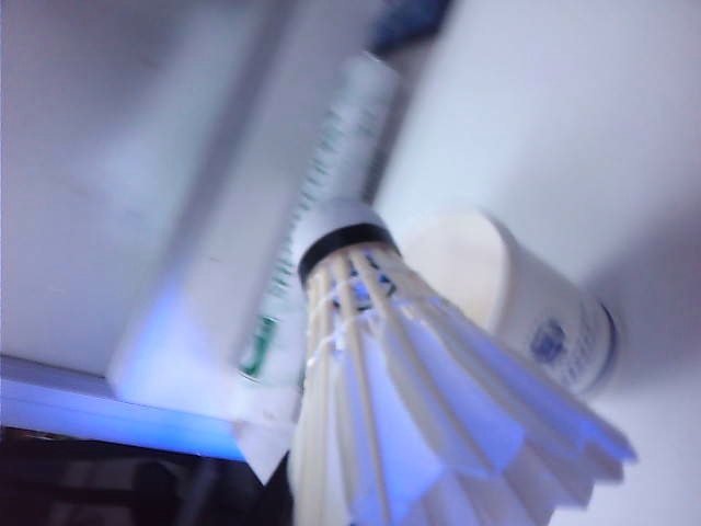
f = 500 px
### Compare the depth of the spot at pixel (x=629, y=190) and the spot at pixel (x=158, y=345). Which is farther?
The spot at pixel (x=158, y=345)

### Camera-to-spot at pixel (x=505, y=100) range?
About 32.7 cm

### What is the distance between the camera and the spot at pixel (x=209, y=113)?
About 57.2 cm

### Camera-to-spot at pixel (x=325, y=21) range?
About 61.5 cm

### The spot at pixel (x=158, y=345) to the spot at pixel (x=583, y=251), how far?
About 45.7 cm

